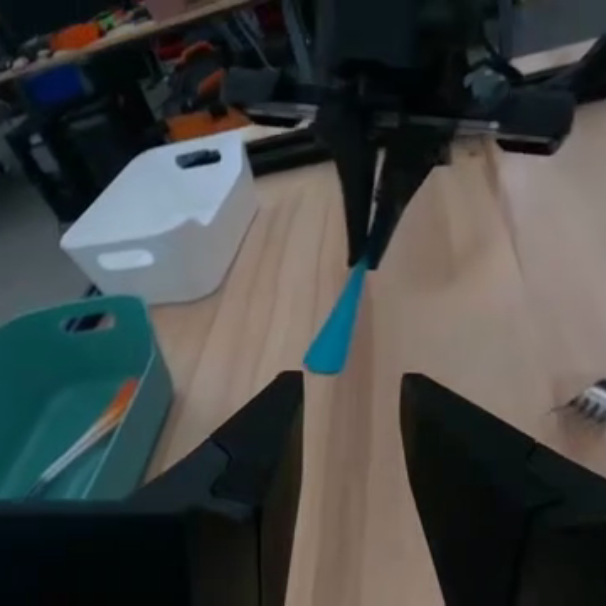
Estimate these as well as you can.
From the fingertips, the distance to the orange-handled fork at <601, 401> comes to 253 millimetres.
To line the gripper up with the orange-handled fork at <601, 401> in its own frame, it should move 154 millimetres right and 99 millimetres down.
